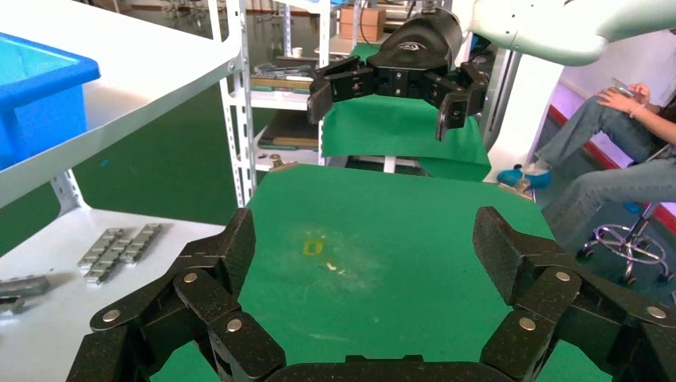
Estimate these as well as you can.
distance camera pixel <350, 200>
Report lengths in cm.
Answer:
73.7 cm
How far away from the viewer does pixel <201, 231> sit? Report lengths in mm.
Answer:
821 mm
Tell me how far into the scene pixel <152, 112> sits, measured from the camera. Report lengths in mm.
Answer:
437 mm
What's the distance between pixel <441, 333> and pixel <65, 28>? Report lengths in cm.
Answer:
83.1 cm
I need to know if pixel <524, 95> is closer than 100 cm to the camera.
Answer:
Nope
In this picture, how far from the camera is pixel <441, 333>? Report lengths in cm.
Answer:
48.2 cm
